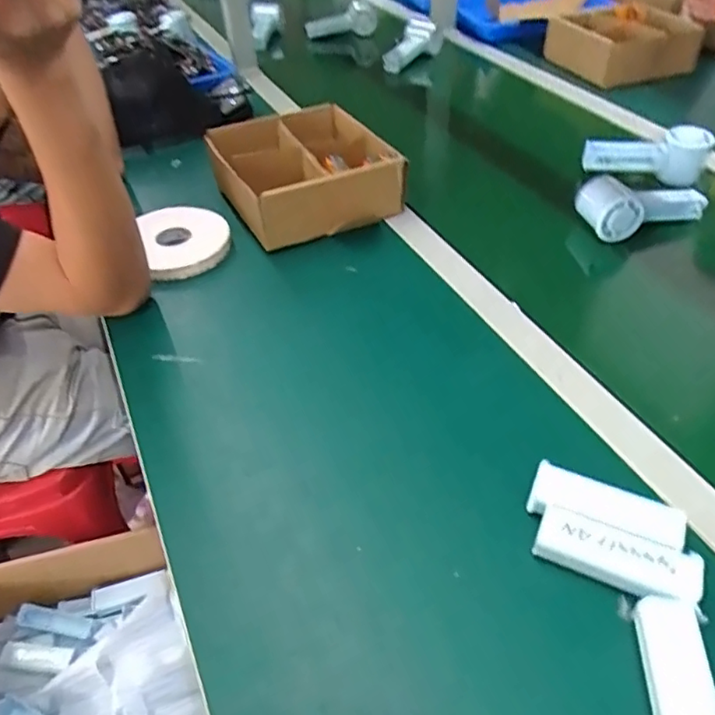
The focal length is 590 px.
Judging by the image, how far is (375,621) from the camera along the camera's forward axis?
39.4 centimetres

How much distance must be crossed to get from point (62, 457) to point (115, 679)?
0.973 ft

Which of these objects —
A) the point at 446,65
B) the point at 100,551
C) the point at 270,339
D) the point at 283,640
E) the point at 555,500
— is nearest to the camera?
the point at 283,640

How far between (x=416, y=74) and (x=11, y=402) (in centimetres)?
94.0

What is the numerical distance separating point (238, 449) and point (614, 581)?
0.31 m

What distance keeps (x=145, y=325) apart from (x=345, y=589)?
349 mm

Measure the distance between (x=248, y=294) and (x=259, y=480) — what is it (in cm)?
24.7

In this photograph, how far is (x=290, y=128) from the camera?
76.6cm

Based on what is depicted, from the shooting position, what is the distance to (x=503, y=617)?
0.39 metres

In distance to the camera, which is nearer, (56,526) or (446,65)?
(56,526)

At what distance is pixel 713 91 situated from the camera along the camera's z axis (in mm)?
1078

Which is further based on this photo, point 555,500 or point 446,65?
point 446,65

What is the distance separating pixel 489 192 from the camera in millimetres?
1584

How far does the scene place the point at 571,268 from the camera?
169.6 centimetres

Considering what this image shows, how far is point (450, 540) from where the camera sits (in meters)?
0.44

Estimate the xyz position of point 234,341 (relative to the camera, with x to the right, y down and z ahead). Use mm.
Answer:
(-124, -16, 598)

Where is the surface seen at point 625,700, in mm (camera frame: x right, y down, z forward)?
(155, 198, 343)

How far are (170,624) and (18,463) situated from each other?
0.30 meters

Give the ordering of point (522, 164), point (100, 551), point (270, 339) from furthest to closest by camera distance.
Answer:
1. point (522, 164)
2. point (100, 551)
3. point (270, 339)

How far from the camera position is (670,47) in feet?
3.29

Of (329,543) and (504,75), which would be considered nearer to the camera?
(329,543)

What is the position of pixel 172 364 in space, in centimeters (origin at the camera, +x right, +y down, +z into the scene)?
(-17.8, 0.7, 57.2)

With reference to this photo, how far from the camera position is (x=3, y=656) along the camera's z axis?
790mm
